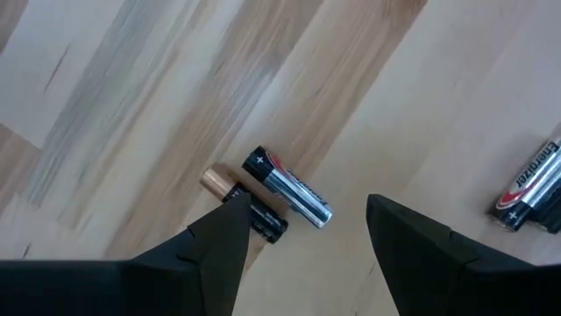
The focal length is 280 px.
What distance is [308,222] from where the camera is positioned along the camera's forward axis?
149 mm

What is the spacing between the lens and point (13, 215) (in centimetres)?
15.9

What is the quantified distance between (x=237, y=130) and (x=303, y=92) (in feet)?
0.126

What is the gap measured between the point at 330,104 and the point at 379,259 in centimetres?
7.7

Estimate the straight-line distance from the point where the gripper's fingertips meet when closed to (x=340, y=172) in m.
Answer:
0.042

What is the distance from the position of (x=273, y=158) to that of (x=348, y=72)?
0.184 ft

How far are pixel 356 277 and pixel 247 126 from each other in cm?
9.8

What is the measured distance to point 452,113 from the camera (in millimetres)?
138

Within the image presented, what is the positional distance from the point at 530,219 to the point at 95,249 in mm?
227

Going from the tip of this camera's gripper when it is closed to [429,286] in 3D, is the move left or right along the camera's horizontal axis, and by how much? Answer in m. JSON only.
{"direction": "right", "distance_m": 0.025}

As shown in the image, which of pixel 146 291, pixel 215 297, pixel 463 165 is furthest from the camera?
pixel 463 165

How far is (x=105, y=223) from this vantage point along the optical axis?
0.156 meters

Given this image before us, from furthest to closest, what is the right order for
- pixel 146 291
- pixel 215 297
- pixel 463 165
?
pixel 463 165, pixel 215 297, pixel 146 291

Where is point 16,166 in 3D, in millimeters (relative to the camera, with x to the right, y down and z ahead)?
(-149, 3, 156)

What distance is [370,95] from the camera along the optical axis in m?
0.140

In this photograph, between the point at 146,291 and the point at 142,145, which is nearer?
the point at 146,291

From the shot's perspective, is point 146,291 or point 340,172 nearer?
point 146,291

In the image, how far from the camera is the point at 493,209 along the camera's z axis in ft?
0.460

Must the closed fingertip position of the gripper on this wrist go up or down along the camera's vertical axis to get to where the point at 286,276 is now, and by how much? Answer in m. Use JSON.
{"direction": "down", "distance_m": 0.043}

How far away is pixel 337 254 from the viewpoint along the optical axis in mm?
150

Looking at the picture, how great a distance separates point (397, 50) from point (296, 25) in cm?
5.0

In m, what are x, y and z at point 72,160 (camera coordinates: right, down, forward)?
(-0.115, 0.000, 0.154)

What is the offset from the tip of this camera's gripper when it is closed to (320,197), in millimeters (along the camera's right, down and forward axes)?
(9, 0, 36)

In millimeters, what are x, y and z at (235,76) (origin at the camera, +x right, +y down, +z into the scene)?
(-24, -42, 143)

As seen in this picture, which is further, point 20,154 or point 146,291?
point 20,154

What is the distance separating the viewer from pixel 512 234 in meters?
0.143

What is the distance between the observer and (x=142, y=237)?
0.512 feet
